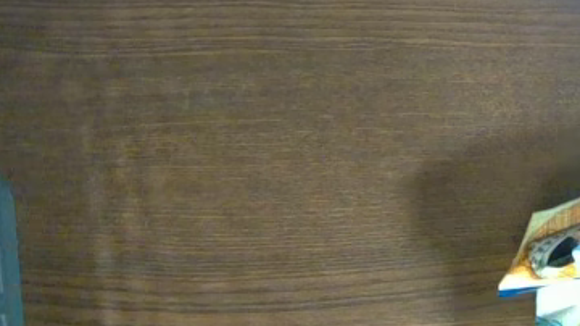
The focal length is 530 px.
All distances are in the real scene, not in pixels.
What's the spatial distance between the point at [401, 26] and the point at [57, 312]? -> 11.0 in
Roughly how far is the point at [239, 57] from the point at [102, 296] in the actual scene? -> 6.7 in
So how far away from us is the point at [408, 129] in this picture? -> 13.2 in
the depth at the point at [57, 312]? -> 12.6 in
